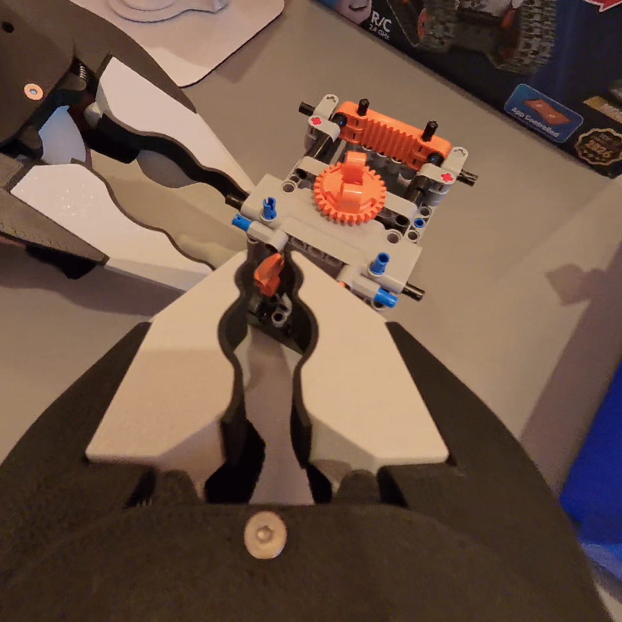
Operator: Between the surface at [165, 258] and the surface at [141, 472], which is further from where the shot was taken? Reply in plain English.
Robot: The surface at [165, 258] is further.
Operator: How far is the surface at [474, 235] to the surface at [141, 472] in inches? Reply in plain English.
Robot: Somewhere around 10.4 inches.
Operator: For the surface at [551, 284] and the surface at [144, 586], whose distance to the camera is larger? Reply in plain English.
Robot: The surface at [551, 284].
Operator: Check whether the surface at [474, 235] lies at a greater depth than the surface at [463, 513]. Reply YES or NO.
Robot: YES
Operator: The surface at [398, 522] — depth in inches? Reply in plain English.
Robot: The depth is 2.2 inches.
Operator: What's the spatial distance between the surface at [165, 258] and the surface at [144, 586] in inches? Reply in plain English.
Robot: Just about 5.0 inches.
